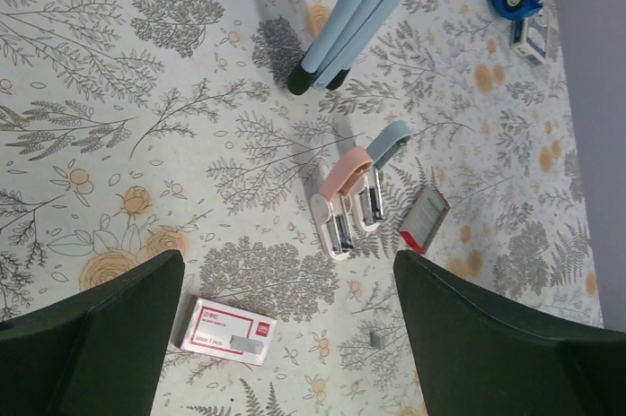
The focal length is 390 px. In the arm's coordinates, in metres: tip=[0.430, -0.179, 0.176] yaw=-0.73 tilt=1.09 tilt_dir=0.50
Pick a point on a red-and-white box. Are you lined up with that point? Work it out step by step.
Red-and-white box: pixel (229, 333)
Spot straight below the gripper: (175, 252)
Offset right in the picture ≈ 0.038 m
Offset up in the picture ≈ -0.059 m
Picture right, in the arm's axes = (cos(yaw), sin(yaw)) = (cos(-0.73), sin(-0.73)) = (0.745, -0.667)
Picture up, in the arm's axes = (-sin(yaw), cos(yaw)) = (0.667, 0.745)
Move = offset right × picture right + offset up × picture up = 0.038 × (0.745, -0.667) + (-0.059) × (0.667, 0.745) = (-0.011, -0.069) m
Target = tip + move = (0.430, -0.179) + (-0.011, -0.069) = (0.419, -0.248) m
Length of the move = √((-0.011)² + (-0.069)²) = 0.070 m
Lined up (within 0.02 m)? 0.070 ≥ 0.02, so no
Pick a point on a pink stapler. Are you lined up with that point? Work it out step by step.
Pink stapler: pixel (330, 201)
Spot straight below the gripper: (175, 252)
Offset right in the picture ≈ 0.119 m
Offset up in the picture ≈ 0.043 m
Picture right, in the arm's axes = (cos(yaw), sin(yaw)) = (cos(-0.73), sin(-0.73)) = (0.745, -0.667)
Picture up, in the arm's axes = (-sin(yaw), cos(yaw)) = (0.667, 0.745)
Move = offset right × picture right + offset up × picture up = 0.119 × (0.745, -0.667) + 0.043 × (0.667, 0.745) = (0.117, -0.047) m
Target = tip + move = (0.430, -0.179) + (0.117, -0.047) = (0.547, -0.226) m
Length of the move = √(0.117² + (-0.047)²) = 0.126 m
Lined up (within 0.02 m)? 0.126 ≥ 0.02, so no
